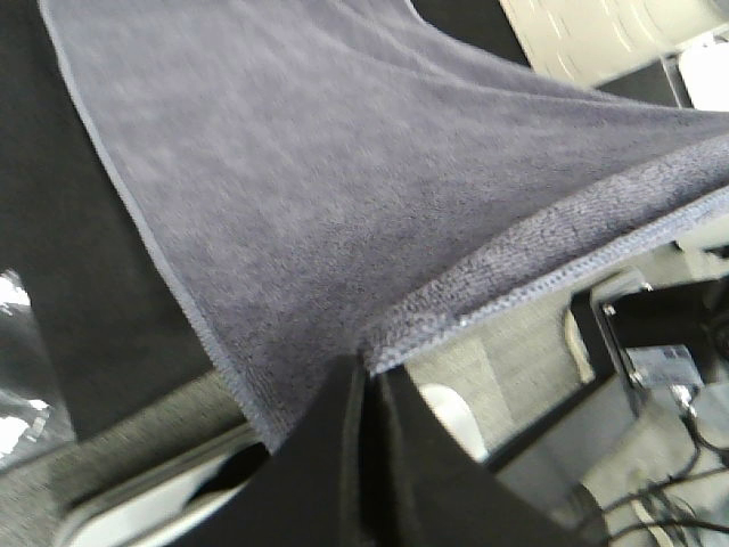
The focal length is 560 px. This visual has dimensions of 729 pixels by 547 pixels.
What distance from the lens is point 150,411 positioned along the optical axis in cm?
38.6

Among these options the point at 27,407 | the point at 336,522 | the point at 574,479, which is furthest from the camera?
the point at 574,479

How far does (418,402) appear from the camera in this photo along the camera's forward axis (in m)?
0.095

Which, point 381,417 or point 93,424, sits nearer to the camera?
point 381,417

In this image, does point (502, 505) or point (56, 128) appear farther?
point (56, 128)

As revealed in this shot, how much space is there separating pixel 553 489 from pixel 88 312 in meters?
0.415

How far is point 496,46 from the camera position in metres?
0.608

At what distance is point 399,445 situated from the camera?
0.269ft

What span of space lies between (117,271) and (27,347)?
6.9 cm

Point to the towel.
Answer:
(309,170)

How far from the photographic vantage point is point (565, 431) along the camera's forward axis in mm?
530

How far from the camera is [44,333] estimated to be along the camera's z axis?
35.4cm

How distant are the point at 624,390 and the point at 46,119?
1.868 feet

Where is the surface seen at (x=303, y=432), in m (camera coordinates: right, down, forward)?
(-0.009, 0.028, 0.086)

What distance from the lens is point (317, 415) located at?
0.091 m

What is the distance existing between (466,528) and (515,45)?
0.637 meters

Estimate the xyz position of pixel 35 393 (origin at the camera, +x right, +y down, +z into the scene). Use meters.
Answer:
(-0.198, 0.088, 0.345)

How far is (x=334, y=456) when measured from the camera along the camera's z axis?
3.11 inches
